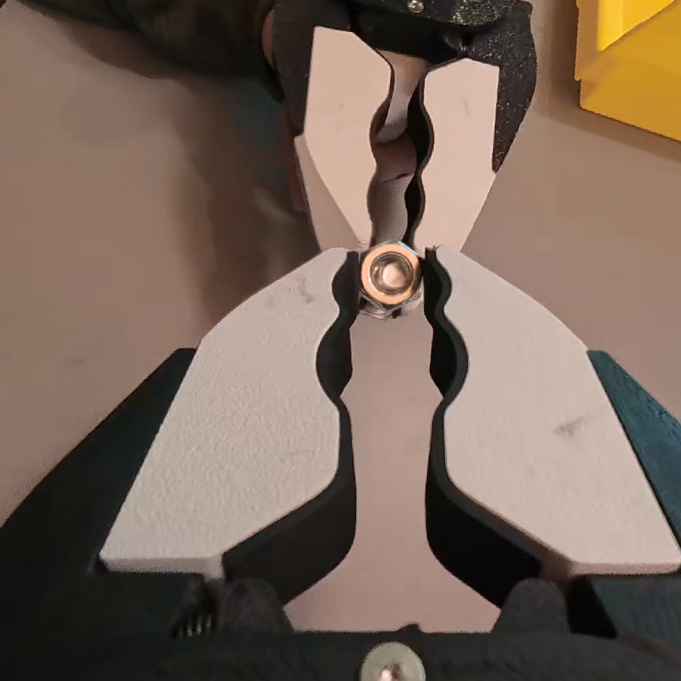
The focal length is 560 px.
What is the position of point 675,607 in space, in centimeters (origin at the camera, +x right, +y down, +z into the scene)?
(3.6, 2.8, 5.9)

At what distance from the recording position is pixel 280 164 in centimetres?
29.5

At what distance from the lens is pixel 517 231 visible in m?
0.310

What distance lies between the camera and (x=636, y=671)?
0.169 feet

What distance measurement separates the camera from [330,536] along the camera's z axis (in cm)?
7.6

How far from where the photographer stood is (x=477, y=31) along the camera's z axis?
183mm

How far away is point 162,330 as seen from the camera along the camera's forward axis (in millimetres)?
266

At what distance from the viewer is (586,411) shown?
0.267 feet

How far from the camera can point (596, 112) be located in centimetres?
34.1

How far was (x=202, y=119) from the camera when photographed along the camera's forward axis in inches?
11.59
